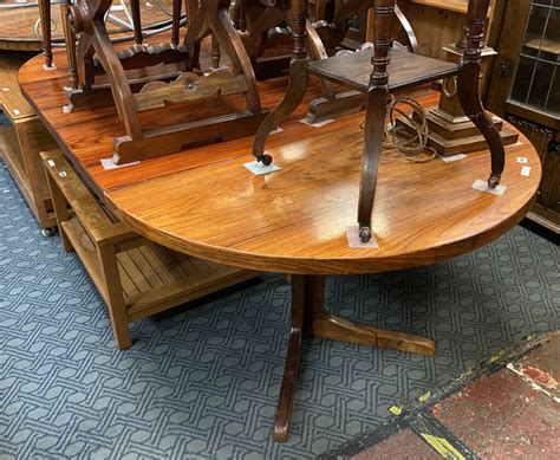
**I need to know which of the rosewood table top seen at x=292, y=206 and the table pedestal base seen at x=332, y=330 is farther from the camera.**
table pedestal base

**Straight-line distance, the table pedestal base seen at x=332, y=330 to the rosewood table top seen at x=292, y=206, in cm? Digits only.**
68.2

